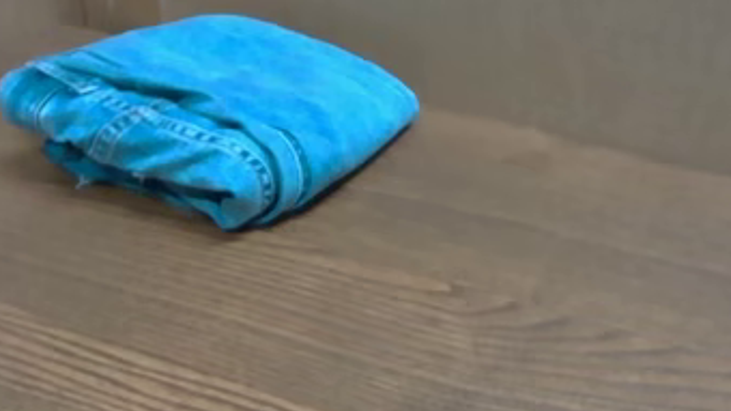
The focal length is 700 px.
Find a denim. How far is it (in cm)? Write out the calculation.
Position in the image: (209, 110)
Edges: (36, 58), (362, 163)
Span in pixels = √((362 − 36)² + (163 − 58)²) = 342 px
Physical span ≈ 21.7 cm
Depth = focal length × physical span / span in pixels = 700 × 21.7 / 342 = 44.4 cm
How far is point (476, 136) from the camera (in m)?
0.588
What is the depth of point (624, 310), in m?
0.411
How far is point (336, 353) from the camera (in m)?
0.355
